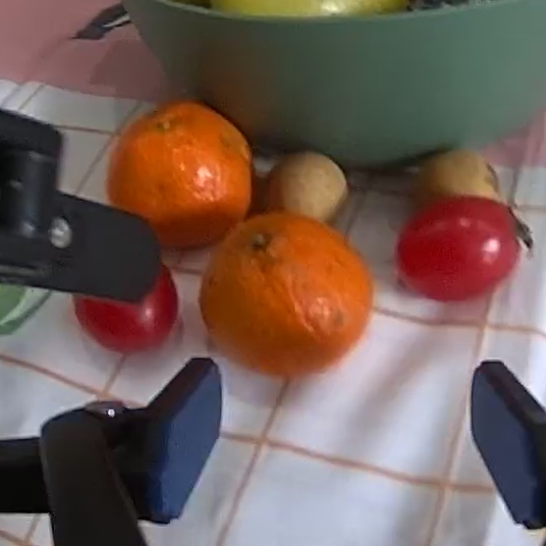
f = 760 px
<question>If the red tomato @ (128, 326) were moved slightly leftward in the frame, would it get farther from the orange @ (286, 298) in the image?</question>
<answer>yes</answer>
<question>To drag a cursor across this photo from the red tomato @ (128, 326) to the orange @ (286, 298), which way would you move the mouse, left or right?</question>
<answer>right</answer>
